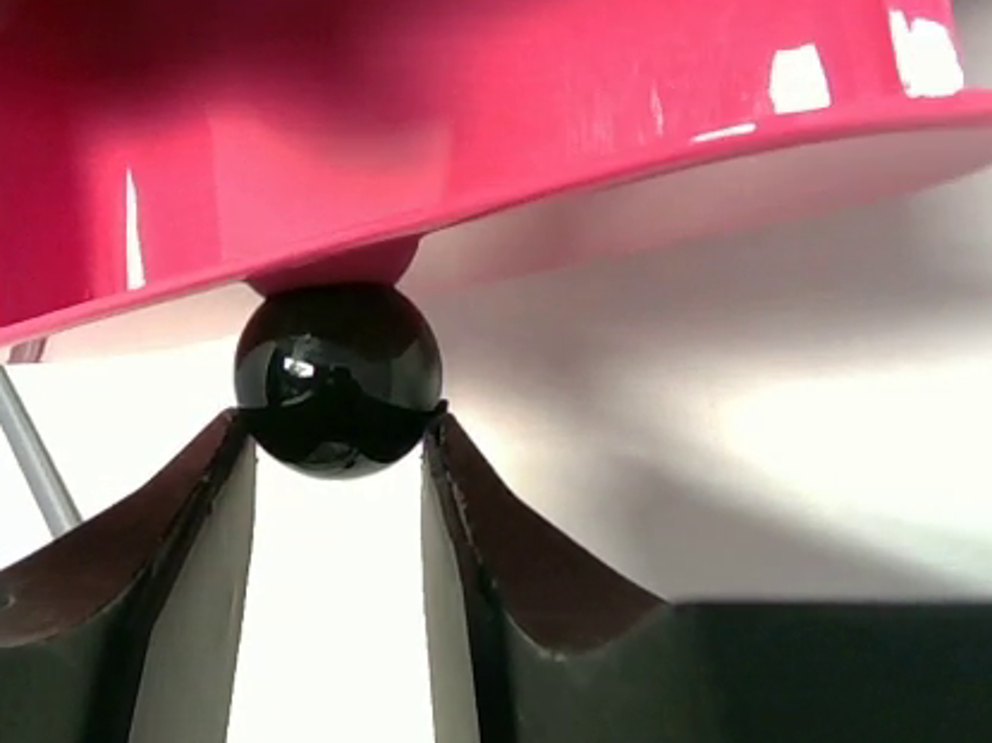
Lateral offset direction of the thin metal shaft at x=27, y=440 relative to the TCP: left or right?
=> Left.
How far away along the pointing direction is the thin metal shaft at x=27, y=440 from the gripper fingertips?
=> ~4.6 in.
